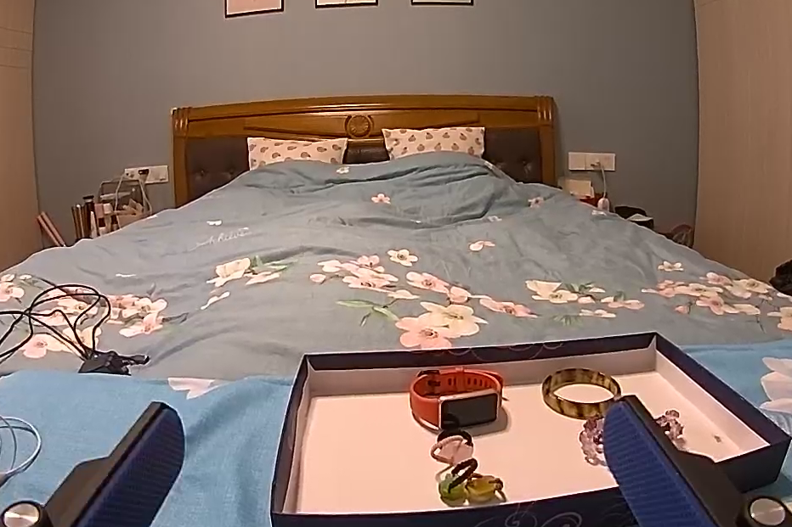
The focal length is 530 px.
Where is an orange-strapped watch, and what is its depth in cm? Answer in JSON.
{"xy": [455, 404], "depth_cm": 33.3}
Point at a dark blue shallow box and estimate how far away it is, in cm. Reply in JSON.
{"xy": [355, 488], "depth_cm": 27.9}
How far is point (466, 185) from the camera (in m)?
1.948
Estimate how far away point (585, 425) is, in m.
0.327
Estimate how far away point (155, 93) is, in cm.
232.7
